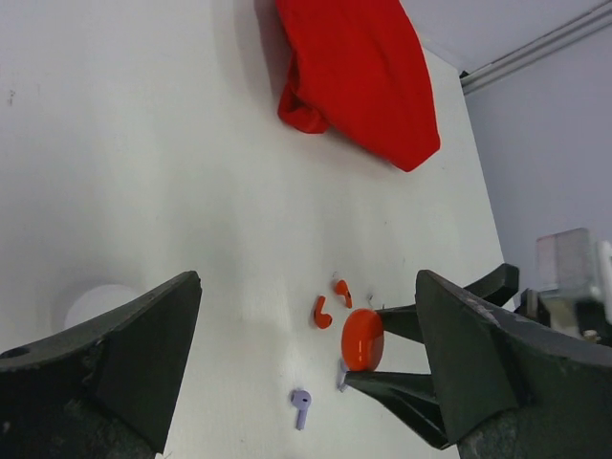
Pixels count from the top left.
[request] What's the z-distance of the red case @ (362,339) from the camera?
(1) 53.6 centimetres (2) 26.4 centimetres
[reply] 2
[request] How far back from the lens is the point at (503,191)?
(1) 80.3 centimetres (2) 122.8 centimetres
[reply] 1
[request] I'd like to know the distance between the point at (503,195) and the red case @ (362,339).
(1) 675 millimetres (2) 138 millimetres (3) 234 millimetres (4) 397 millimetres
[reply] 1
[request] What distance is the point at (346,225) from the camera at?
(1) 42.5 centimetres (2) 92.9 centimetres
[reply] 1
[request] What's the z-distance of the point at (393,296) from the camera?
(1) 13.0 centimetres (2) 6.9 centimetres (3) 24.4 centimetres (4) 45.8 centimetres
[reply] 4
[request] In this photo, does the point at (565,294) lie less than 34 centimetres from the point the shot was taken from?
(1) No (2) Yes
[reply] 2
